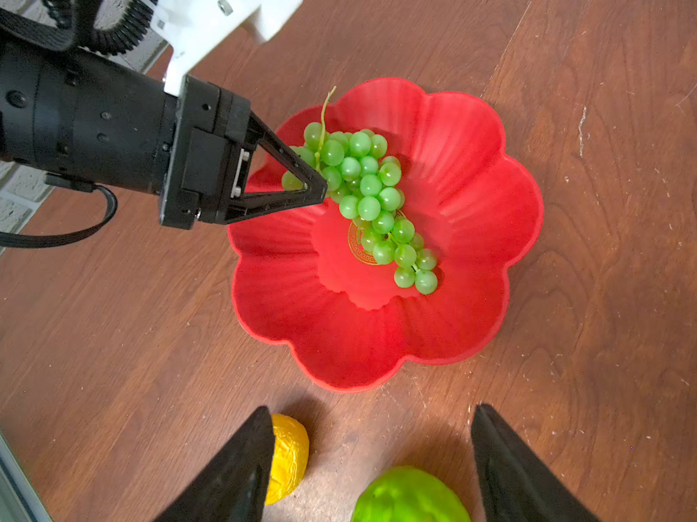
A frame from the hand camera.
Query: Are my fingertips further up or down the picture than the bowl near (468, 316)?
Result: down
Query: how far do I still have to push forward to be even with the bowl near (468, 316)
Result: 103 millimetres
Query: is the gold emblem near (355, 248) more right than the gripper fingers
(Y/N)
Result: N
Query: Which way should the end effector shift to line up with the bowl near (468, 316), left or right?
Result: right
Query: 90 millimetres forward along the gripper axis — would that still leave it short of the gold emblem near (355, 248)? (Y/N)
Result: Y
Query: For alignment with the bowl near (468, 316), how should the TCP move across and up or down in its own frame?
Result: right by 69 millimetres, down by 42 millimetres
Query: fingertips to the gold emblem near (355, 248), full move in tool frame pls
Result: left by 14 millimetres, down by 36 millimetres, forward by 195 millimetres
